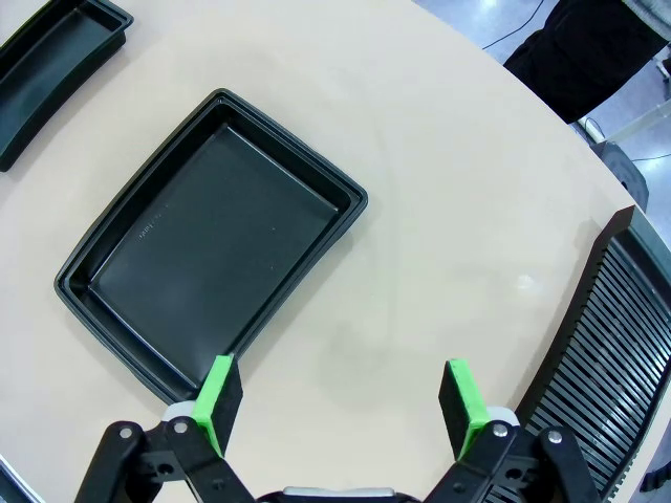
- How far into the scene is the point at (406, 236), counting from the camera?
[1] 18.2 centimetres
[2] 28.7 centimetres
- [2]
- How far is the point at (19, 147) from where the picture was taken?
[1] 23.5 centimetres
[2] 45.2 centimetres
[3] 86.9 centimetres
- [1]
- How far away does the point at (23, 323) sit from the point where this was shot?
[1] 11.1 centimetres
[2] 22.7 centimetres
- [2]
- What is the distance between the camera and the point at (533, 349)?
[1] 63.1 centimetres
[2] 28.9 centimetres
[3] 137.8 centimetres
- [2]
- How much distance separates the camera from the point at (314, 351)?
[1] 26.2 centimetres
[2] 37.9 centimetres
- [1]
